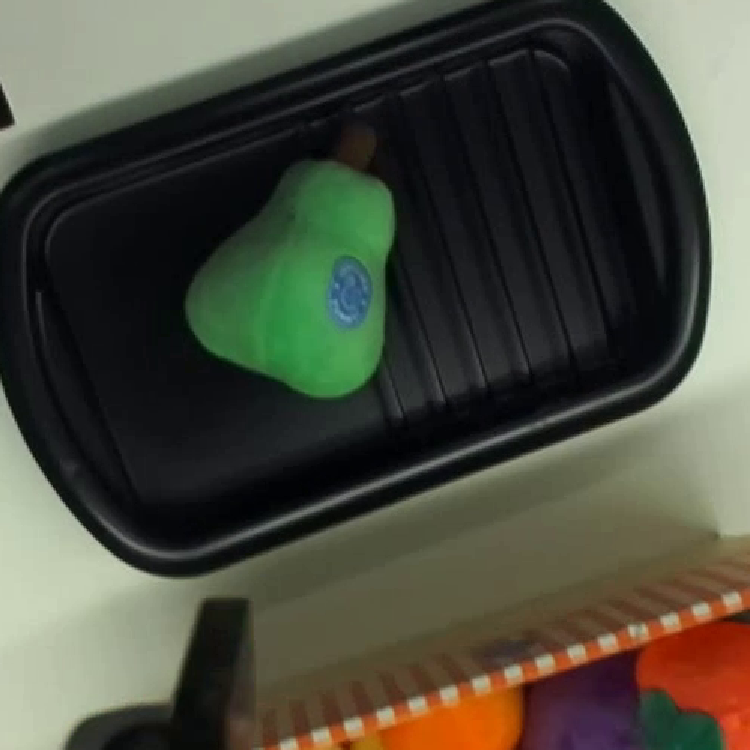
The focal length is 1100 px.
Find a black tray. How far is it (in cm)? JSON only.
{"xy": [537, 164], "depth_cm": 41.0}
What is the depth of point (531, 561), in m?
0.46
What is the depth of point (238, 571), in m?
0.44
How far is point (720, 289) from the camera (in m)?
0.44
